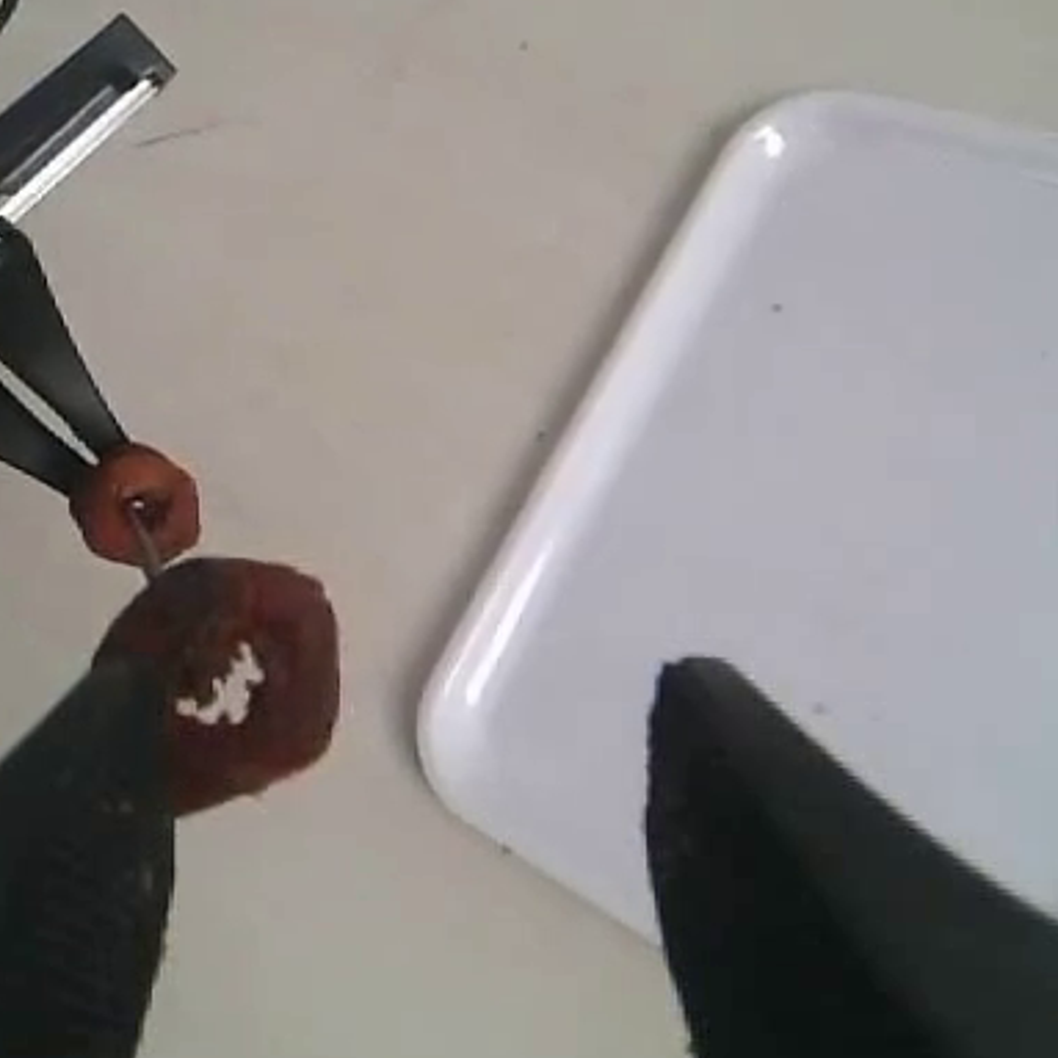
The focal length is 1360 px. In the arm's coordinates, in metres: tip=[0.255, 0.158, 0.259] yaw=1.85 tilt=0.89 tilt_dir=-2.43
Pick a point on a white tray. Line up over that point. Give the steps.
White tray: pixel (918, 448)
Spot straight below the gripper: (878, 937)
Offset right in the picture ≈ 0.028 m
Offset up in the picture ≈ 0.131 m
Picture right, in the arm's axes = (cos(yaw), sin(yaw)) = (cos(1.85), sin(1.85)) = (-0.276, 0.961)
Picture up, in the arm's axes = (-sin(yaw), cos(yaw)) = (-0.961, -0.276)
Move = offset right × picture right + offset up × picture up = 0.028 × (-0.276, 0.961) + 0.131 × (-0.961, -0.276) = (-0.134, -0.009) m
Goal = tip + move = (0.255, 0.158) + (-0.134, -0.009) = (0.121, 0.149) m
Distance to move = √((-0.134)² + (-0.009)²) = 0.134 m
Lined up before the move (within 0.02 m)? 0.134 ≥ 0.02, so no
